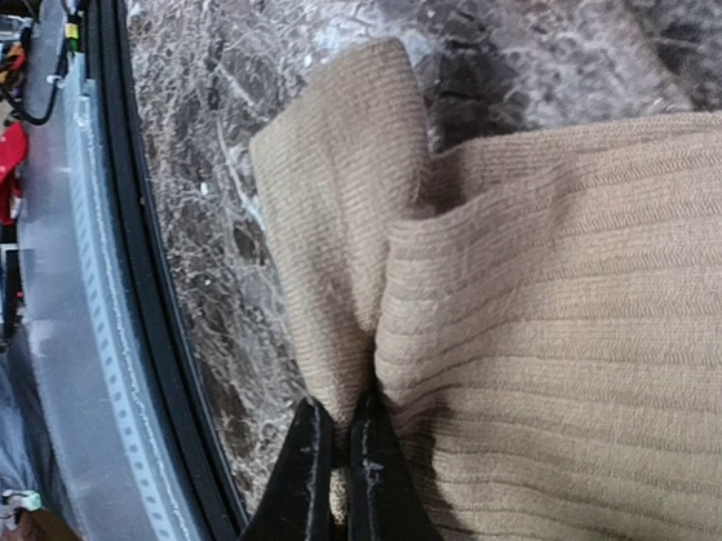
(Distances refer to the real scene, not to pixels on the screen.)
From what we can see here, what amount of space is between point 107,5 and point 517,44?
0.29 meters

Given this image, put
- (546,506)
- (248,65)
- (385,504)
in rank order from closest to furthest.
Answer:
(385,504), (546,506), (248,65)

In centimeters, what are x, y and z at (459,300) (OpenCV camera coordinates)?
(1.6, 0.5, 7.0)

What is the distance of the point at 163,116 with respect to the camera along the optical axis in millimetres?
172

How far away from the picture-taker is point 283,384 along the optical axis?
0.13 metres

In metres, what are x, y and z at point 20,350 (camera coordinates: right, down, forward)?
(-0.710, 0.172, 0.724)

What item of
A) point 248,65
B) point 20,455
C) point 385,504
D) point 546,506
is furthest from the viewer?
point 20,455

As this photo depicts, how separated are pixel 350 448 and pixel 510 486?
34 mm

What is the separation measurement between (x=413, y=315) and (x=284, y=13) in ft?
0.34

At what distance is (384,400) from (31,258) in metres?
0.54

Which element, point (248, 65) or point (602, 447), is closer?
point (602, 447)

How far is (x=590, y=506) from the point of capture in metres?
0.06

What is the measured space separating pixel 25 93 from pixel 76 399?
1.609 feet

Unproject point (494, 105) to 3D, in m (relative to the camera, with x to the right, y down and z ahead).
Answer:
(0.027, -0.033, 0.081)

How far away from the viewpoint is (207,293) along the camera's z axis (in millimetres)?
155

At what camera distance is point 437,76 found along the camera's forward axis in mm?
88

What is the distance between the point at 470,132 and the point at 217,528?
19.0 centimetres

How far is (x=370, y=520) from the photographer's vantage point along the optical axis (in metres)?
0.05

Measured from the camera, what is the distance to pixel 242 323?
0.14 m

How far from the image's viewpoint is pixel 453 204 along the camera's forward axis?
0.255 ft

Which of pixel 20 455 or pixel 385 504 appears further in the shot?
pixel 20 455

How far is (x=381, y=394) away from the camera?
3.17 inches

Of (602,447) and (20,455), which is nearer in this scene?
(602,447)
